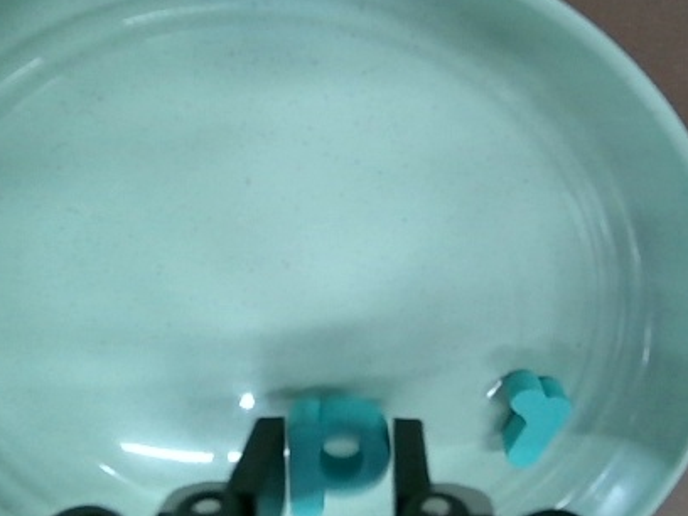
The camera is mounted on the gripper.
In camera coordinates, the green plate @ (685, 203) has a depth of 13 centimetres.
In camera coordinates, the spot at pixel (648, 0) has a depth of 13 centimetres.
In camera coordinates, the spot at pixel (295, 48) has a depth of 13 centimetres.
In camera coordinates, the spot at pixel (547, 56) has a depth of 12 centimetres.
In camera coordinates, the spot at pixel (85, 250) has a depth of 15 centimetres.
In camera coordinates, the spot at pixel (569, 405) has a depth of 17 centimetres.
